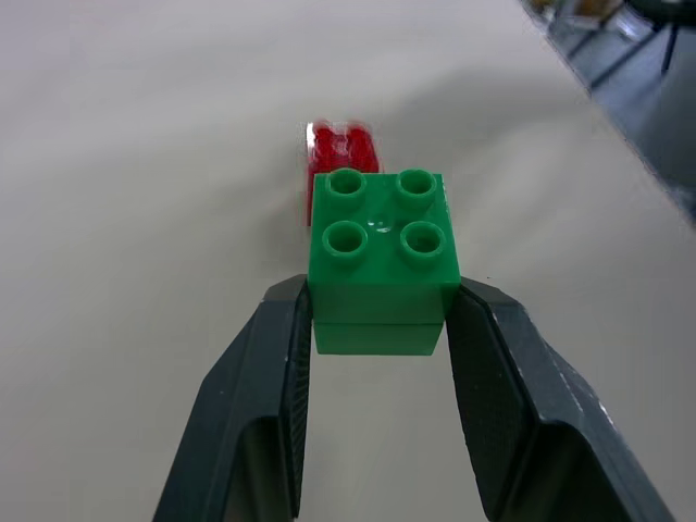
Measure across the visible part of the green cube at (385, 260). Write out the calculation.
Actual size ~ 3.2 cm
Edges: (309, 260), (457, 260)
Size in the image = 457 - 309 = 148 px
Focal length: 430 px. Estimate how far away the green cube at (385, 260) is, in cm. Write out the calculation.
Depth = focal length * actual size / size in the image = 430 * 3.2 / 148 = 9.3 cm
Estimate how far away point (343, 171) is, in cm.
10.1
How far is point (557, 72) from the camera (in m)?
0.352
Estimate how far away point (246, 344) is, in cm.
7.0
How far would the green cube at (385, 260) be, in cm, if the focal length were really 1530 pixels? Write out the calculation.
Depth = focal length * actual size / size in the image = 1530 * 3.2 / 148 = 33.1 cm
